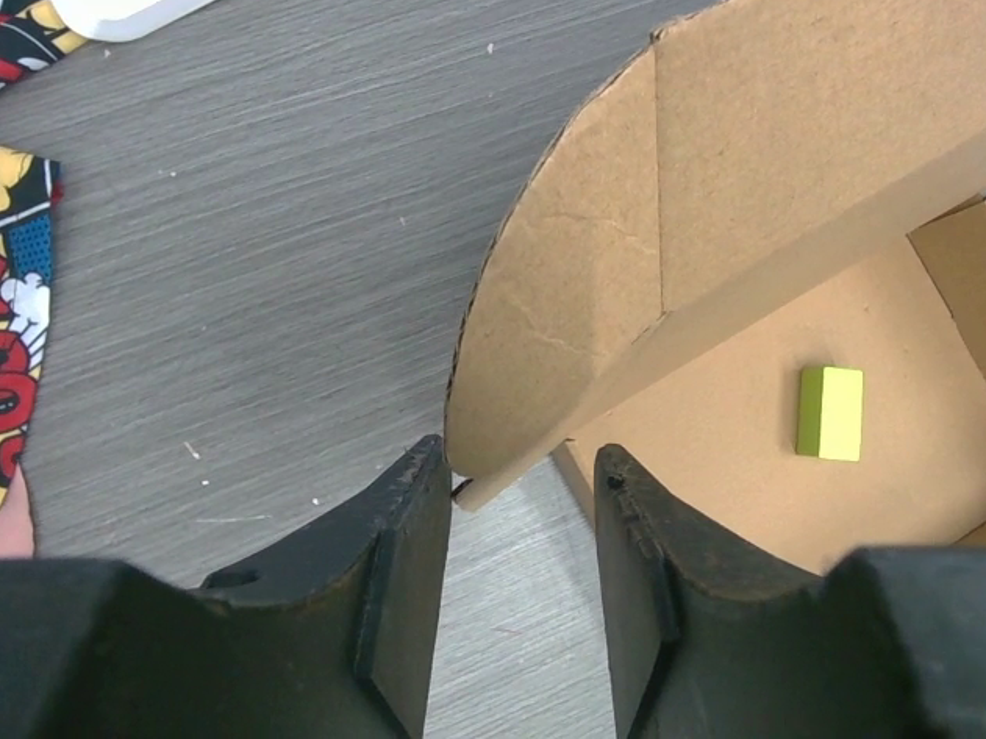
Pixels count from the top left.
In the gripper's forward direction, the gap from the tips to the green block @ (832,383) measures 149 mm.
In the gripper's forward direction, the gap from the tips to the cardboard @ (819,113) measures 27 mm.
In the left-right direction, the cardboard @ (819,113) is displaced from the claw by 53 mm right.
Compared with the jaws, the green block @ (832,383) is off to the right.
